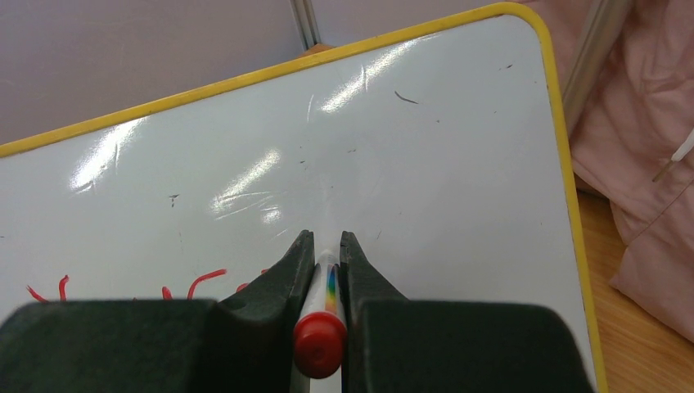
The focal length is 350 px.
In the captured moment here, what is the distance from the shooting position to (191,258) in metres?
0.195

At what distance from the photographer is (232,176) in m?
0.192

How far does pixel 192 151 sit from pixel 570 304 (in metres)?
0.246

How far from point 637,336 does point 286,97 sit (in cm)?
33.1

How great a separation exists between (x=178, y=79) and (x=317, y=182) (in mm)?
550

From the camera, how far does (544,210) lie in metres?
0.210

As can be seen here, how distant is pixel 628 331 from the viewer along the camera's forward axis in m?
0.287

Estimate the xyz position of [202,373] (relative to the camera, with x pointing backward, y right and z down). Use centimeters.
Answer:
(-3.9, -1.6, 2.0)

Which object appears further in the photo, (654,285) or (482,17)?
(654,285)

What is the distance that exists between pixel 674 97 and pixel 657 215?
0.084 metres

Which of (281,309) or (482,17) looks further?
(482,17)

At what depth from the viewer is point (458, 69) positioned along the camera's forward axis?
0.193 metres

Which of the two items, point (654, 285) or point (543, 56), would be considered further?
point (654, 285)

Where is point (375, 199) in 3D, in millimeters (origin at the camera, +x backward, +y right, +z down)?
(-200, 18, 3)

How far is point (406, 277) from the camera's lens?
20.7 cm

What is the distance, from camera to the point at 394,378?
1.21 inches

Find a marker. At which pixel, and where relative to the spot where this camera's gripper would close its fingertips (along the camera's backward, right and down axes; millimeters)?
[319, 339], offset (77, 1, 10)

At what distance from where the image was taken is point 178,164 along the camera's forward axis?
0.619 feet
